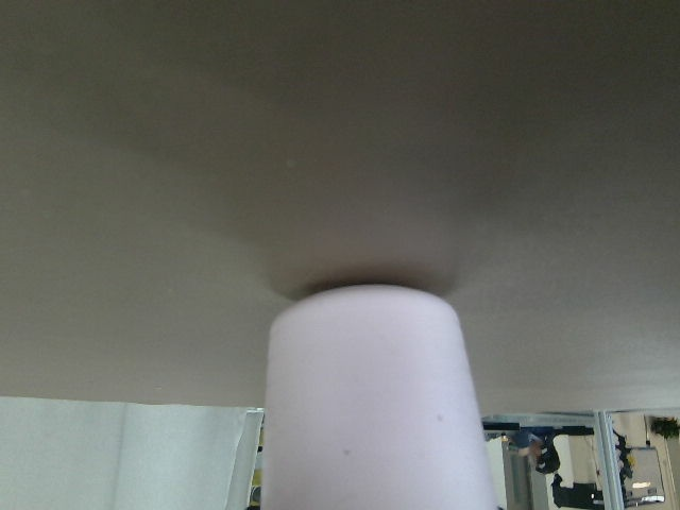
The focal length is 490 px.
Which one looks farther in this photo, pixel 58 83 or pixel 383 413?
pixel 383 413

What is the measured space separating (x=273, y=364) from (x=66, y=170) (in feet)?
0.227

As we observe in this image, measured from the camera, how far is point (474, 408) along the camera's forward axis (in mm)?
126

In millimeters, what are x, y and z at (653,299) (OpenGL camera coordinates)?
(103, -14, -163)

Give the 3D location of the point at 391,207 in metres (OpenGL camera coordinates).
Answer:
(0.010, 0.010, -0.098)

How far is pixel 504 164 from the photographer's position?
0.271 feet

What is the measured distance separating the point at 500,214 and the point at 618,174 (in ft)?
0.074

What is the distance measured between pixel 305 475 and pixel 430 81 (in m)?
0.083

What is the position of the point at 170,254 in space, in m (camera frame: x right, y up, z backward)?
(-0.043, 0.001, -0.125)

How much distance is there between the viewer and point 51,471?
1.070 meters

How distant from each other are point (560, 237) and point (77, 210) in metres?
0.105

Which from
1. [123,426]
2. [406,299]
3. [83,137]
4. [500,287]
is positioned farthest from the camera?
[123,426]

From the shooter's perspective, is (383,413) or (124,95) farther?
(383,413)

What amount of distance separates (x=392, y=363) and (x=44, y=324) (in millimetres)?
161

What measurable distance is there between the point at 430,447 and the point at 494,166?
0.062 metres

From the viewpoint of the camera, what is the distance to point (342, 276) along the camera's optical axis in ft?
0.463

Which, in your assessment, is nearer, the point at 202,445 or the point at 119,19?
the point at 119,19

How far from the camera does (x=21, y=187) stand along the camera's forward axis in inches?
3.57

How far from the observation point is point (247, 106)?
6.8cm

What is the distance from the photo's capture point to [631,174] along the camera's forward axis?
85 millimetres

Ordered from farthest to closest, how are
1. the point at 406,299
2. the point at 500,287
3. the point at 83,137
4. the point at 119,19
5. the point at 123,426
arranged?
the point at 123,426
the point at 500,287
the point at 406,299
the point at 83,137
the point at 119,19

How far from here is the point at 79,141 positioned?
76mm

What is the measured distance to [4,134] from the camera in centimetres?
7.4
